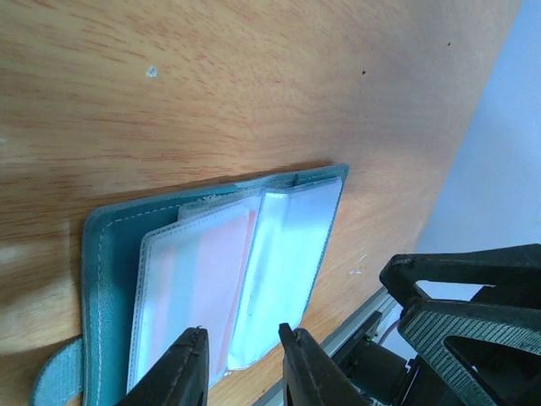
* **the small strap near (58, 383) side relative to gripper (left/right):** Left.
